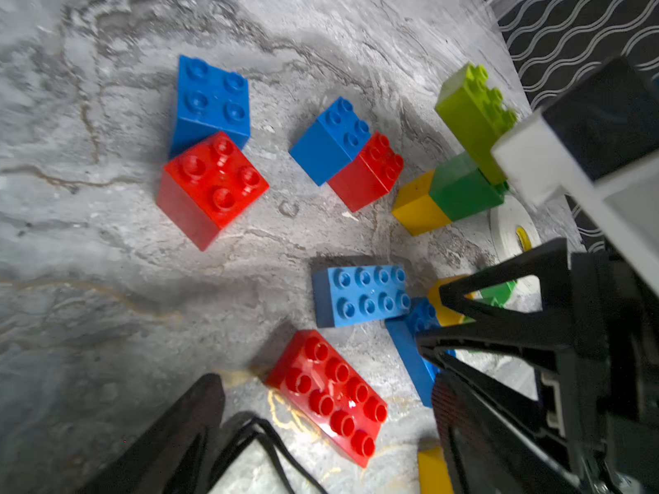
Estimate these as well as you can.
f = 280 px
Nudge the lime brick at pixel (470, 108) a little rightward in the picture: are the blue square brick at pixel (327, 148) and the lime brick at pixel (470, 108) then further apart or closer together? further apart
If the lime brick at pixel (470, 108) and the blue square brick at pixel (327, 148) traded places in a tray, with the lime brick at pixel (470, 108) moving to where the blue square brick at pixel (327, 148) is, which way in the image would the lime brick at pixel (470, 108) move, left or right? left
